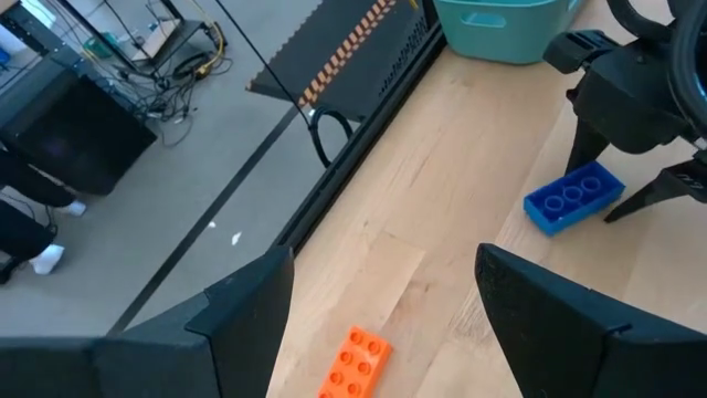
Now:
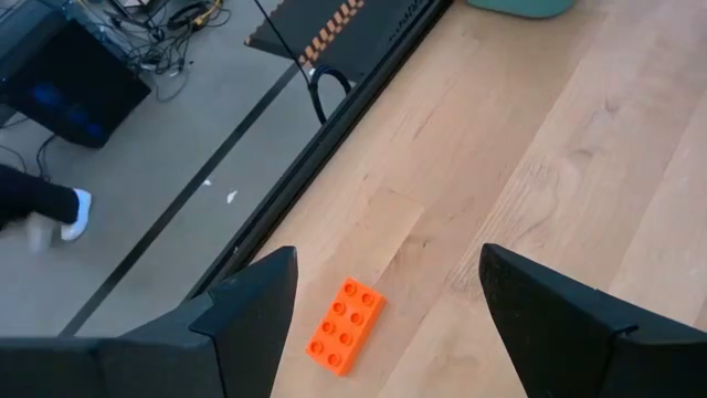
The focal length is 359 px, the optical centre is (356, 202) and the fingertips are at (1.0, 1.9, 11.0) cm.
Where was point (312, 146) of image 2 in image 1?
[314, 195]
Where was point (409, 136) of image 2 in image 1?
[406, 181]
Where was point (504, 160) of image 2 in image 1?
[498, 204]
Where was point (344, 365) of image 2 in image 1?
out of view
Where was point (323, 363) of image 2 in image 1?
out of view
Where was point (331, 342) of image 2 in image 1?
[340, 392]
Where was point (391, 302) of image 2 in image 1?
[397, 349]
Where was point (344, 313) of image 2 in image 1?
[351, 362]
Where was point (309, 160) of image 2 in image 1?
[312, 209]
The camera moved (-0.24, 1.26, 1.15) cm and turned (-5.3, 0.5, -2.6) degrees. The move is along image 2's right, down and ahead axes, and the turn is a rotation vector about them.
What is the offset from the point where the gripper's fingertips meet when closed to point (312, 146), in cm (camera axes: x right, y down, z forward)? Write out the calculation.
Same point in image 1: (314, 195)
Lens distortion: small
Corrected for the turn = (314, 195) rotated by (5.3, -0.5, 2.6) degrees = (312, 160)
Disparity in y = 160 - 146 = 14 px
Pixels from centre = 160 - 202 = -42 px
Depth = (focal length × move down - pixels from centre × move ahead) / disparity = (359 × 1.26 - (-42) × 1.15) / 14 = (452.34 - (-48.3)) / 14 = 500.64 / 14 = 35.8 cm
Right of the camera = (x - centre x) × depth / focal length = (312 - 356) × 35.8 / 359 = -4.4 cm
Down from the camera = (y - centre y) × depth / focal length = (146 - 202) × 35.8 / 359 = -5.6 cm
From the fingertips = (right, down, depth) - fingertips = (-4.4, -5.6, 35.8) - (1.0, 1.9, 11.0) = (-5.4, -7.5, 24.8) cm
Between the fingers? no
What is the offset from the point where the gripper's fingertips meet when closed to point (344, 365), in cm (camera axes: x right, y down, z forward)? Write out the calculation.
Same point in image 1: out of view, so can't triangulate
Depth ≈ 24.9 cm
Right of the camera = (x - centre x) × depth / focal length = (344 - 356) × 24.9 / 359 = -0.8 cm
Down from the camera = (y - centre y) × depth / focal length = (365 - 202) × 24.9 / 359 = 11.3 cm
From the fingertips = (right, down, depth) - fingertips = (-0.8, 11.3, 24.9) - (1.0, 1.9, 11.0) = (-1.8, 9.4, 13.9) cm
Between the fingers? no
